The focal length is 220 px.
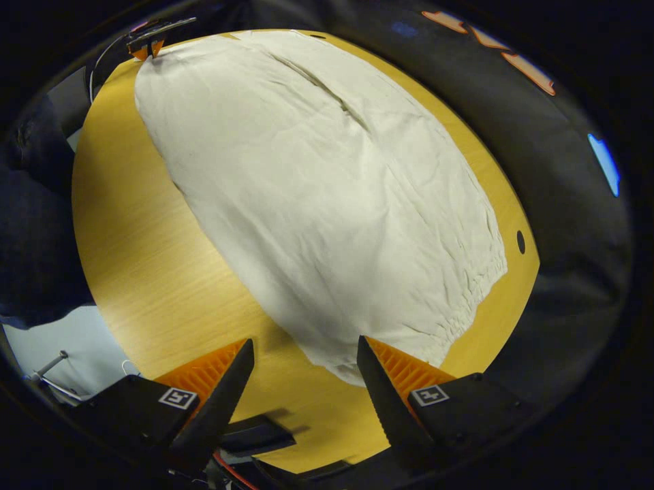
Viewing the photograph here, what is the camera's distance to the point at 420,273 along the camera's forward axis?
20.1 centimetres

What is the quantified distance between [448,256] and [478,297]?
0.299 feet

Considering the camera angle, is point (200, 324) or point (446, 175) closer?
point (200, 324)

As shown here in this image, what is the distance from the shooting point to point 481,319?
23.6cm

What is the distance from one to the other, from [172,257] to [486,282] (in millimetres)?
370

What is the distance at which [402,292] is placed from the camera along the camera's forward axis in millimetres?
191

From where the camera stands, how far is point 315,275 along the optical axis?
0.171 meters

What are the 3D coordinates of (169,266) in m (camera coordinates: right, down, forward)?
(-0.126, 0.019, 0.142)

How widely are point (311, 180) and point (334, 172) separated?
0.088 feet

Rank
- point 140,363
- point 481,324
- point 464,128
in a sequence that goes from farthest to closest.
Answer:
point 464,128, point 481,324, point 140,363

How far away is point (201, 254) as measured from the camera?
15.3cm

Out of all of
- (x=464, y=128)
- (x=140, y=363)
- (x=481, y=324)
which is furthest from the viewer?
(x=464, y=128)

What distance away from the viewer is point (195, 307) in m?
0.143

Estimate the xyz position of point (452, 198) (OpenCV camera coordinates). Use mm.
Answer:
(167, -70, 251)

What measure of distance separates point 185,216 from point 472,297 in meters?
0.330

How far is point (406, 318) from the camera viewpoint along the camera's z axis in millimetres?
188

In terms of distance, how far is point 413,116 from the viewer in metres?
0.284

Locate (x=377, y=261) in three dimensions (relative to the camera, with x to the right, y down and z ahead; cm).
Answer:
(4.4, 1.6, 18.8)

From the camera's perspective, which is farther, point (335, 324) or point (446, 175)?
point (446, 175)

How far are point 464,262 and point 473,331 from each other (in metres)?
0.109

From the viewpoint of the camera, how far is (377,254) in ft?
0.621

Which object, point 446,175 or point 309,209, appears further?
point 446,175

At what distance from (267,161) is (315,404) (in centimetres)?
26.1
